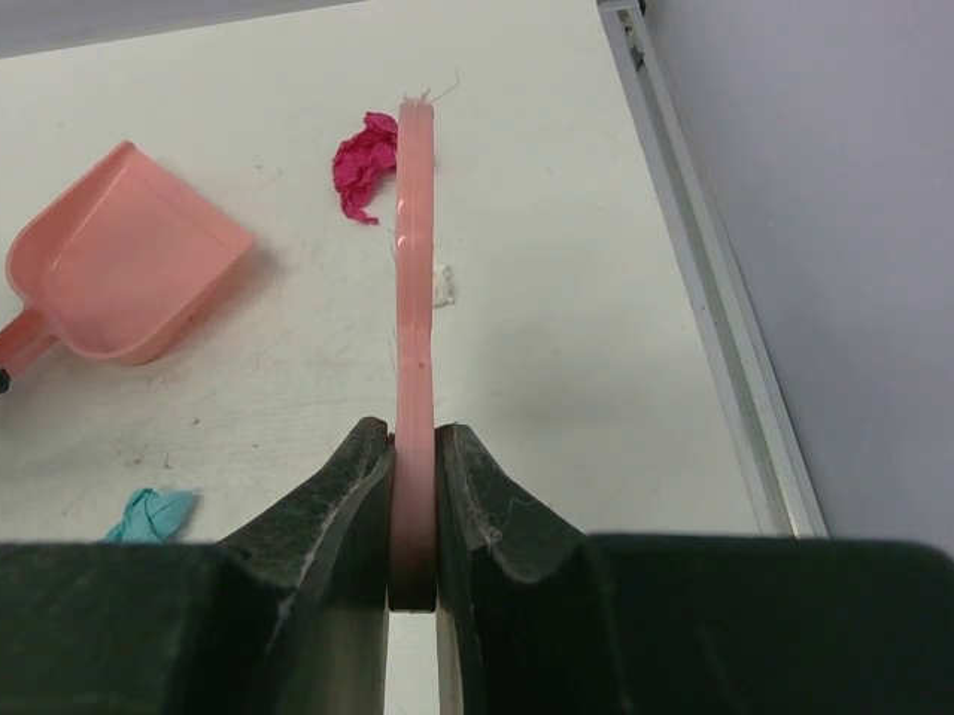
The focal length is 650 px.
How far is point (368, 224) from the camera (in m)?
0.446
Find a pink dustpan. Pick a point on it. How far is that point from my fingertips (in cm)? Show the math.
Where the fingertips would meet: pixel (412, 435), depth ≈ 14.9 cm
Pink dustpan: pixel (121, 259), depth ≈ 44.4 cm
Ahead = object depth − fingertip depth = 44.4 − 14.9 = 29.5 cm
Right of the fingertips ≈ -20.7 cm
Down from the fingertips ≈ -8.5 cm
Total distance = √(ahead² + right² + down²) = √(29.5² + (-20.7)² + (-8.5)²) = 37.0 cm
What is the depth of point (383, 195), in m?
0.456
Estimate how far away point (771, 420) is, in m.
0.371
